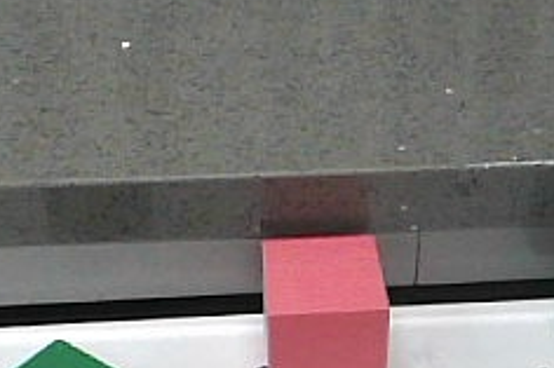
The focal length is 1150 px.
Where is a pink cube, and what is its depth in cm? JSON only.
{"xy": [322, 280], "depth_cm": 56.8}
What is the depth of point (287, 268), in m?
0.577
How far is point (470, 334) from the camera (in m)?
0.623
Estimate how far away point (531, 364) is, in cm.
60.3
